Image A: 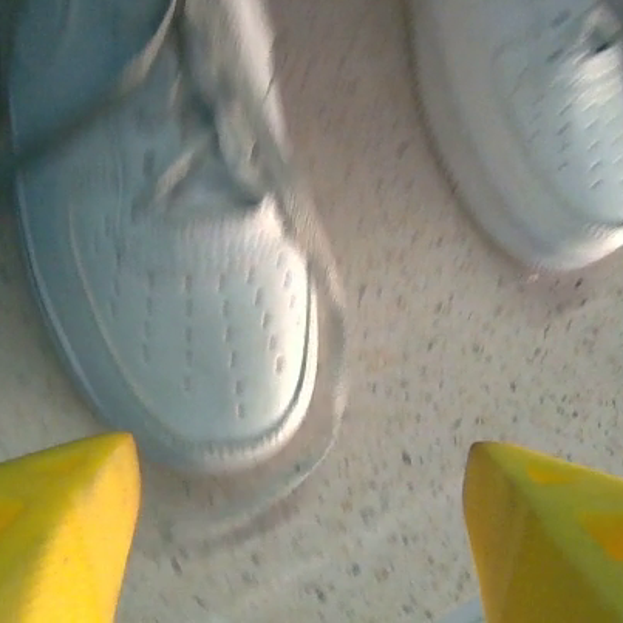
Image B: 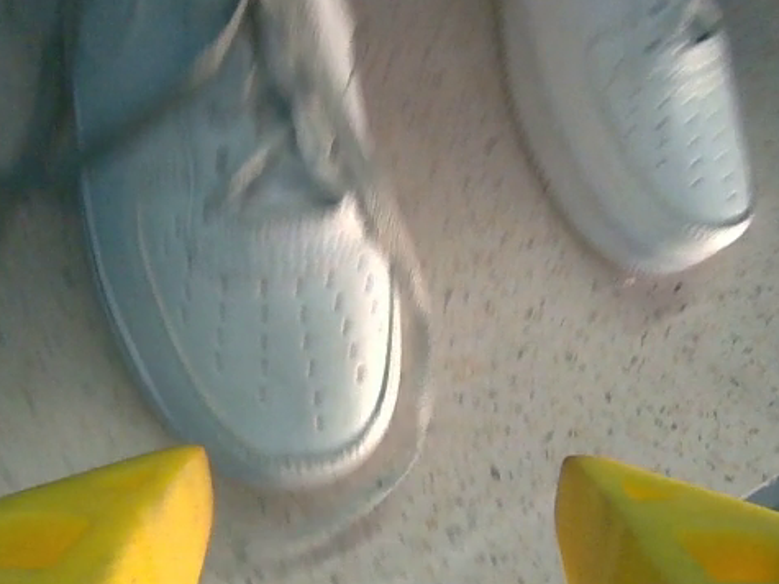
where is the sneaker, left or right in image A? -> Right.
